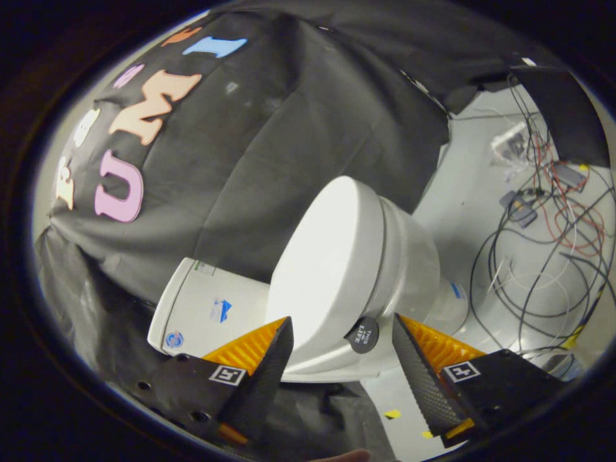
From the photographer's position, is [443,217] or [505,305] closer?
[505,305]

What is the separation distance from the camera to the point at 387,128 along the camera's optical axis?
0.642 m

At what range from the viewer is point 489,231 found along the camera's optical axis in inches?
15.84

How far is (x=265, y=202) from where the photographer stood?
694 millimetres

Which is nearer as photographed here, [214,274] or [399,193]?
[214,274]

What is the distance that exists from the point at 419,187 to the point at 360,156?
0.277 meters

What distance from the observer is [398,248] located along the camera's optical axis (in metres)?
0.213

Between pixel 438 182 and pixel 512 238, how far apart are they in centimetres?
41.5

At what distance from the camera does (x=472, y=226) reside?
0.465 metres

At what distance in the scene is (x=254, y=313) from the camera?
1.612ft

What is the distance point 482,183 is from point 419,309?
554 millimetres

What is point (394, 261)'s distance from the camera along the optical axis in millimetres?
206

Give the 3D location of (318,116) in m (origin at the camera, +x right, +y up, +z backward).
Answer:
(0.017, 0.450, -0.622)

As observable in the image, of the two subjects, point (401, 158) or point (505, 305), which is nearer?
point (505, 305)

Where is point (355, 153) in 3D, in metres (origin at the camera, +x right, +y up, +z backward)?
(0.155, 0.313, -0.671)

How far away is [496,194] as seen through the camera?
41.2 cm

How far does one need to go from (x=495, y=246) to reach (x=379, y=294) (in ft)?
1.425

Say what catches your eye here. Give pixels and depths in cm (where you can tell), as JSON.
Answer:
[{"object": "bowl", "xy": [411, 269], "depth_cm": 20.9}, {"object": "white ceramic cistern", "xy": [203, 308], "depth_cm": 43.8}, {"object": "smooth white plastic toilet lid", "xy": [327, 269]}]
